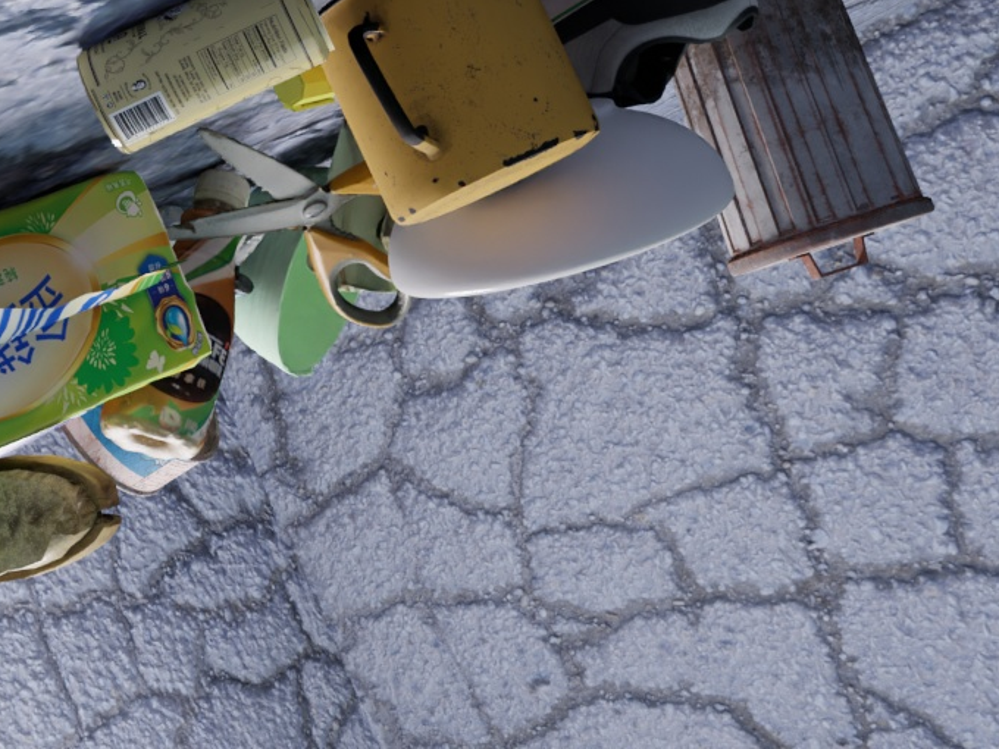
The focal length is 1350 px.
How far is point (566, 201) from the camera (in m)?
0.648
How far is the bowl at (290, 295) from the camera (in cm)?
94.5
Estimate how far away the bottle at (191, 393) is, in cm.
76.5
